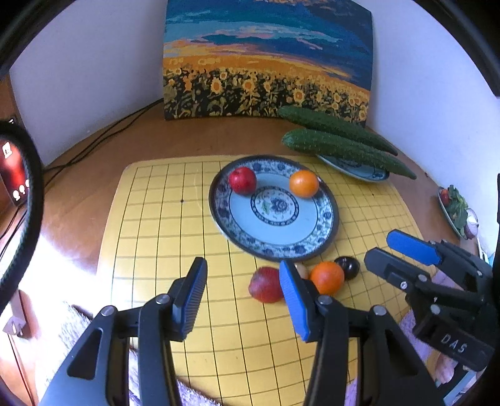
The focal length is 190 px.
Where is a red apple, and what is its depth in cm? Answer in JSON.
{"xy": [242, 180], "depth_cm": 19.8}
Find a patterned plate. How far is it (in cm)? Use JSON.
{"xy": [275, 247], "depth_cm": 18.2}
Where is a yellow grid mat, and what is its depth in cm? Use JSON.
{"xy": [156, 237], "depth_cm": 18.0}
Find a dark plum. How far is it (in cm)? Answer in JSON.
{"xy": [347, 267], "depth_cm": 15.3}
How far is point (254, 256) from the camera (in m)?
0.18
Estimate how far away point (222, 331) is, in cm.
13.6
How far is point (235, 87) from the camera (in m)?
0.31
